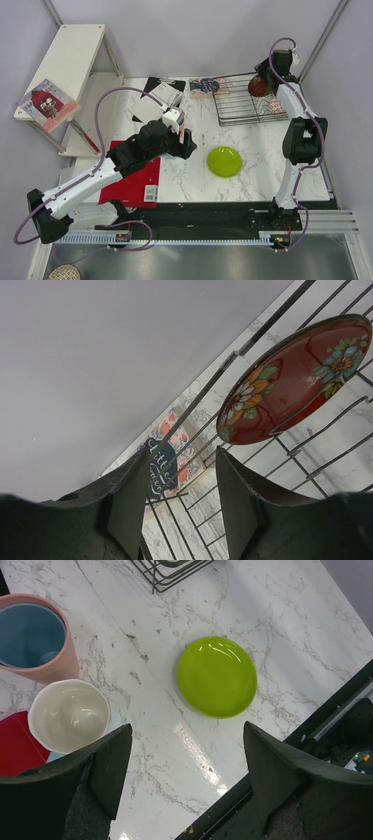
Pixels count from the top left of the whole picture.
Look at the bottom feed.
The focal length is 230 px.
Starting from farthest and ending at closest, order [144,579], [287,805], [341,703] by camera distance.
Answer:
[341,703], [144,579], [287,805]

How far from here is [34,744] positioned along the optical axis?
31.8 centimetres

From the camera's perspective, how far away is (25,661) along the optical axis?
0.31 metres

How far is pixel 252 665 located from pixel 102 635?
0.887ft

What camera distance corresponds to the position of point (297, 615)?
50.4 centimetres

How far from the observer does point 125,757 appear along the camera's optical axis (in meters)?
0.13

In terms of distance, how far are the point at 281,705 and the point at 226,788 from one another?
19.3 cm

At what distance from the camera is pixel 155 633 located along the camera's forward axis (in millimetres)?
409

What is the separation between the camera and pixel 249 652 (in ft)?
1.49

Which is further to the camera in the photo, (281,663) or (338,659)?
(338,659)

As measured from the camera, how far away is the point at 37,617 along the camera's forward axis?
26.7 centimetres

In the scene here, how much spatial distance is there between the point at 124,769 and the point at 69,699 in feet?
0.67

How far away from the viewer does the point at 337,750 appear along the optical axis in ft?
1.46

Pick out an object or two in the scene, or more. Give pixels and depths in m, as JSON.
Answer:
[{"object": "table", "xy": [303, 624], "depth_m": 0.504}]

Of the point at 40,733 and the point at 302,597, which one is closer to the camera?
the point at 40,733

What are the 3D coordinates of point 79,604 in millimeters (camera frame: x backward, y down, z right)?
(-385, -164, -186)

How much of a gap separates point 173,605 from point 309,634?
12.07 inches

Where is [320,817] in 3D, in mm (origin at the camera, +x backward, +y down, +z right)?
(-63, 33, 36)
